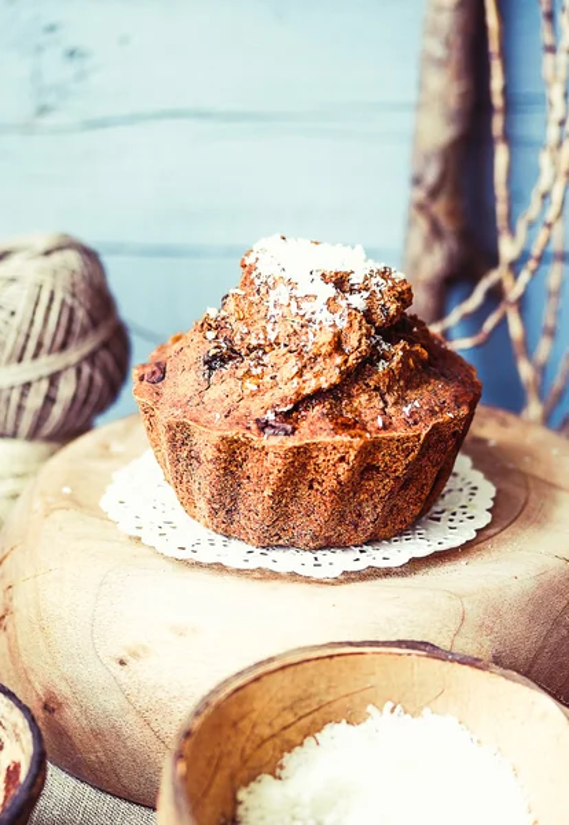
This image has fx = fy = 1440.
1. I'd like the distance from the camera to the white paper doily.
16.4 inches
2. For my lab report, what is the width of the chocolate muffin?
3.7 inches
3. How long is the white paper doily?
4.5 inches
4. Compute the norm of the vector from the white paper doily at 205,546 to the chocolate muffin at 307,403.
2.1 inches
